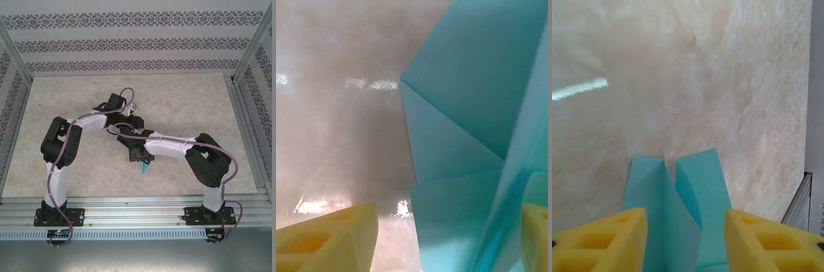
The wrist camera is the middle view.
Using the gripper's own axes, the move from the fingertips to the paper at x=498, y=78 is 2 cm to the right, 4 cm up and 3 cm forward.
